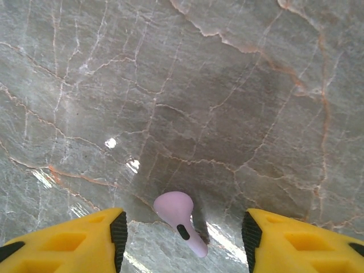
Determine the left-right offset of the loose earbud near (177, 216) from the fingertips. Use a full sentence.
Relative to the jaws, the side-to-side position of the loose earbud near (177, 216) is 0.1 inches left.
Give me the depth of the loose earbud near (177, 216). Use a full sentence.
The camera depth at the loose earbud near (177, 216) is 3.4 inches.
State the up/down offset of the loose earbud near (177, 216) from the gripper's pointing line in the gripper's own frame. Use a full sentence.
Viewed through the wrist-mounted camera, the loose earbud near (177, 216) is displaced vertically from the gripper's boresight by 0.2 inches up.
